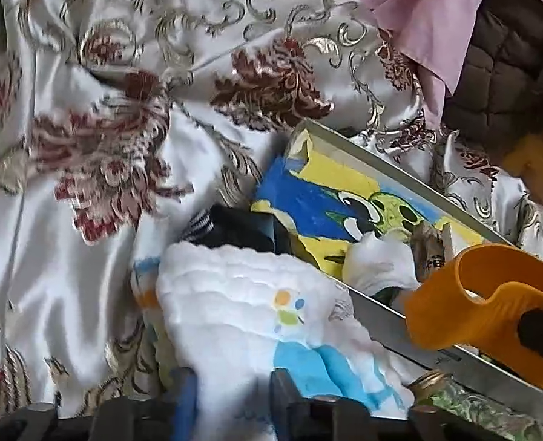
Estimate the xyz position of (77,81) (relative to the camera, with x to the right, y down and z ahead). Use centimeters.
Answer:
(-15.8, -11.9, 34.2)

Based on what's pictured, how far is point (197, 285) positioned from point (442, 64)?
73.0cm

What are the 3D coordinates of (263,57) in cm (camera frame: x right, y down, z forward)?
(-0.7, -18.2, 48.2)

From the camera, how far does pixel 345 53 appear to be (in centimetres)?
59.4

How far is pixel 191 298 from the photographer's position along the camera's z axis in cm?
16.7

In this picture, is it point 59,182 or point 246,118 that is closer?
point 59,182

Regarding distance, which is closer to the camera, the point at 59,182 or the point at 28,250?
the point at 28,250

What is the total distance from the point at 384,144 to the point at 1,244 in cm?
55.9

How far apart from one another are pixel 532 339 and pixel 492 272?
36mm

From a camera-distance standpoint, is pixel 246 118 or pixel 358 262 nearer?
pixel 358 262

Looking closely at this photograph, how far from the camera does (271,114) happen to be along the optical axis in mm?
515

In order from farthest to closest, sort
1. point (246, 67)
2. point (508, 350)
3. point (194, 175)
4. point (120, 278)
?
point (246, 67), point (194, 175), point (120, 278), point (508, 350)

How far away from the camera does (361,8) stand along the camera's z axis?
648 mm

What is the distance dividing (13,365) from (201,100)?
0.351m

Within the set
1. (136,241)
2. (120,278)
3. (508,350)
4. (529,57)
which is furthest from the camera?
(529,57)

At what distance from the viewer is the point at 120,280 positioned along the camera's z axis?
0.217 m

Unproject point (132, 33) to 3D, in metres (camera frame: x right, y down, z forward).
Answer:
(-0.130, -0.185, 0.399)

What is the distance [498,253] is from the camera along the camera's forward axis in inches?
7.30

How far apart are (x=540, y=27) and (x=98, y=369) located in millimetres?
912

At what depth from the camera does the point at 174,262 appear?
0.183 m

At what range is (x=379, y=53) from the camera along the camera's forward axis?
0.645 meters

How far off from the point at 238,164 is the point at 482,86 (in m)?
0.586

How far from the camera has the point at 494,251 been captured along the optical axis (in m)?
0.185
